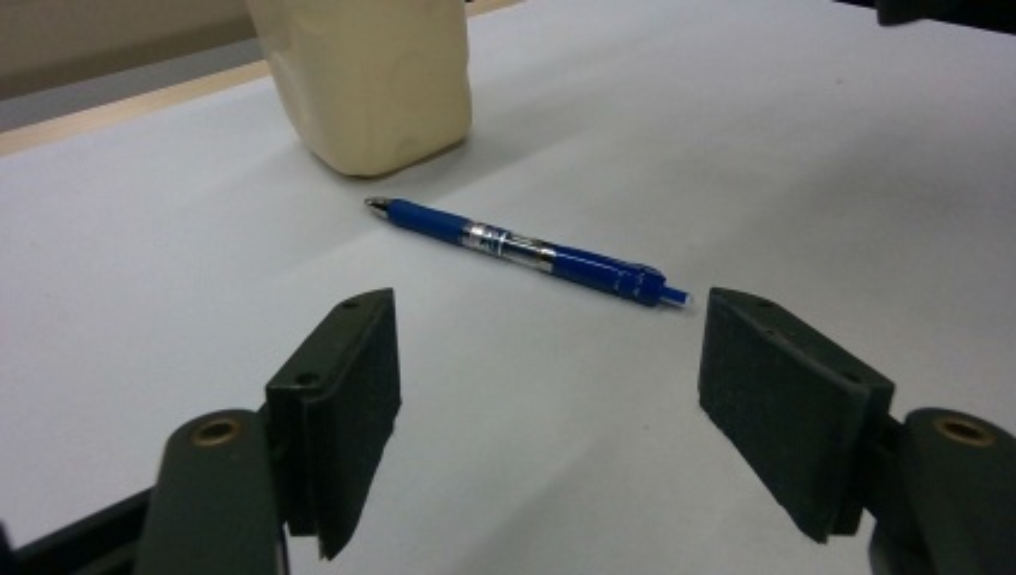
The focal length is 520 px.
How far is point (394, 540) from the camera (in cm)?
14.1
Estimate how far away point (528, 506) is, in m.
0.147
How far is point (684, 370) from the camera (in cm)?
17.8
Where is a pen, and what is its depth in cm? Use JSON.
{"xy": [629, 281], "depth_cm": 19.8}
